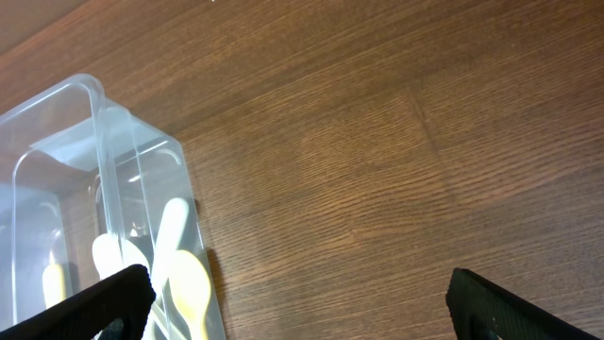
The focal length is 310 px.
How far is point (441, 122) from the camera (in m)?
0.223
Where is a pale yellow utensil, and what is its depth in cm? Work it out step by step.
Location: (187, 274)
Edge pixels: (172, 298), (211, 291)
Size in pixels = sqrt((211 - 172)**2 + (298 - 291)**2) = 40 px
Physical size ~ 3.1 cm
Distance from the camera = focal length * physical size / size in pixels = 310 * 3.1 / 40 = 24.0 cm
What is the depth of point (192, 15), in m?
0.319
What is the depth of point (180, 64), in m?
0.307
